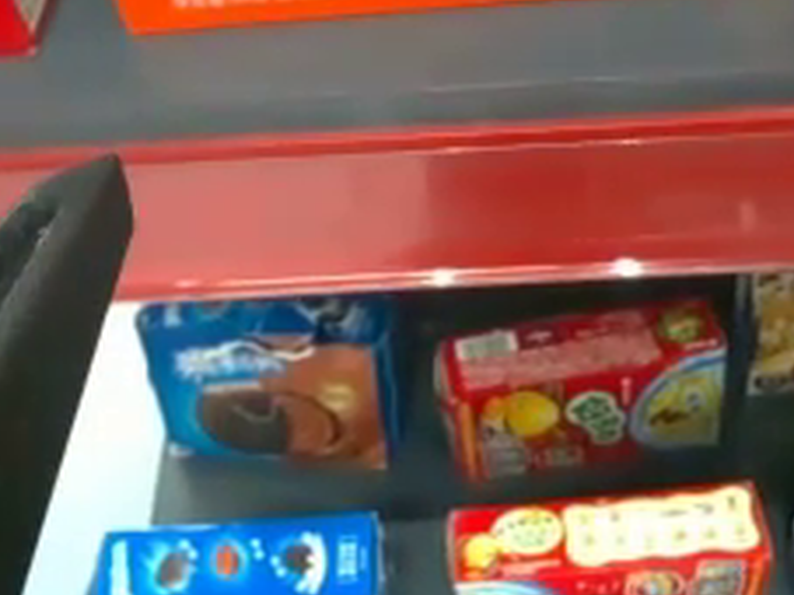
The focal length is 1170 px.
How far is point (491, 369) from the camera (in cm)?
57.5
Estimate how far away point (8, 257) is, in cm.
10.9
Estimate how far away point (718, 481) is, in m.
0.614
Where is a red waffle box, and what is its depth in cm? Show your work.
Location: (627, 568)
Opposite edges: (456, 585), (769, 555)
Size in pixels = √((769 − 456)² + (585 − 555)²) = 314 px
Physical size ≈ 14.5 cm
Distance from the camera = focal length × physical size / size in pixels = 1170 × 14.5 / 314 = 54.0 cm
